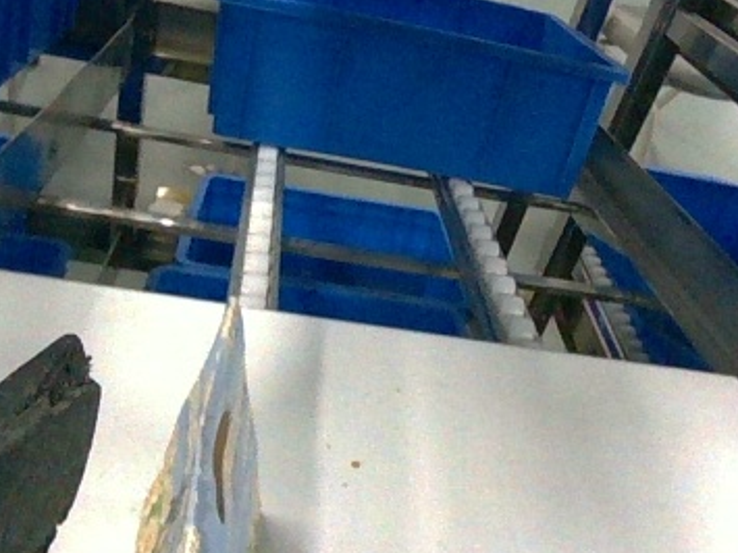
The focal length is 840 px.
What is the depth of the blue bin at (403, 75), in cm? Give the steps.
Physical size ≈ 44.1 cm
Edge pixels: (216, 38), (600, 115)
Size in the image = √((600 - 216)² + (115 - 38)²) = 392 px
Distance = focal length × physical size / size in the image = 840 × 44.1 / 392 = 94.5 cm
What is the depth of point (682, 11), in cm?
110.9
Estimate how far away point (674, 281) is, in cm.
87.2
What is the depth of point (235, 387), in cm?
32.8
